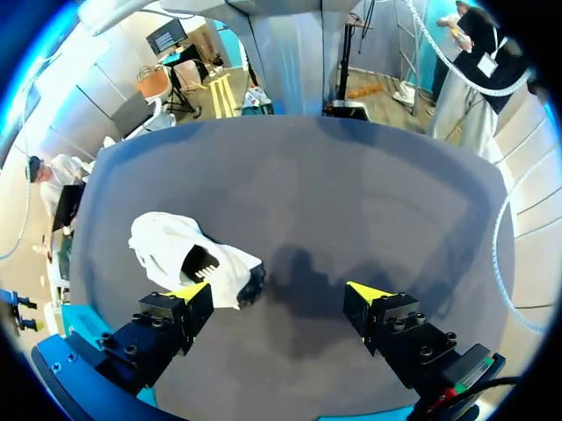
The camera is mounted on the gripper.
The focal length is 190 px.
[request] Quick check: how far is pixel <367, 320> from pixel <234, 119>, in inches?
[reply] 18.3
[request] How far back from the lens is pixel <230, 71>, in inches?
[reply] 70.3
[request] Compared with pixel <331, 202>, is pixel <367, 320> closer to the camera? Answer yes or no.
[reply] yes
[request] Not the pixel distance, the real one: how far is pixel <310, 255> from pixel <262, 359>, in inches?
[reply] 8.1
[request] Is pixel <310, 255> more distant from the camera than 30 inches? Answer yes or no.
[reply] no
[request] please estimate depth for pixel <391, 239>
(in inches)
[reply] 11.0
